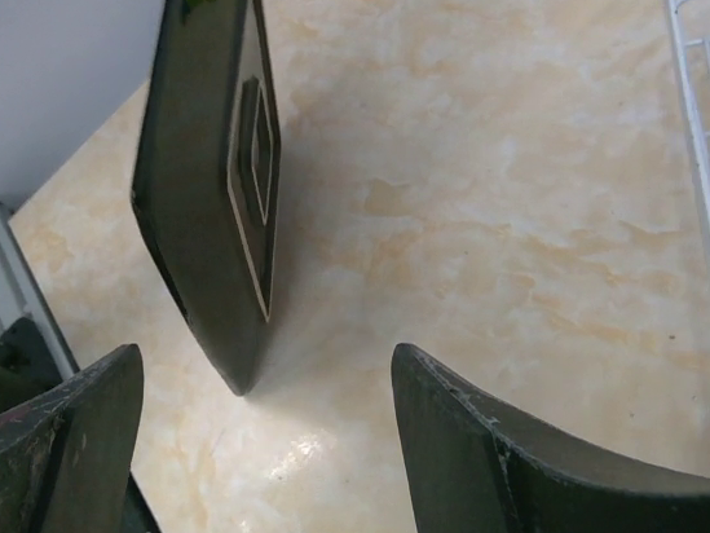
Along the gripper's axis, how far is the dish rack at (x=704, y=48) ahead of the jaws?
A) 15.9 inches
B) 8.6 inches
B)
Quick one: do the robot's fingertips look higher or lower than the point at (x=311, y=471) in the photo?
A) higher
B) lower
A)
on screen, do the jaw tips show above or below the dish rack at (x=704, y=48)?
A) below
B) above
A)
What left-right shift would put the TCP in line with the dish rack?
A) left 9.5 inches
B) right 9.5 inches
B)
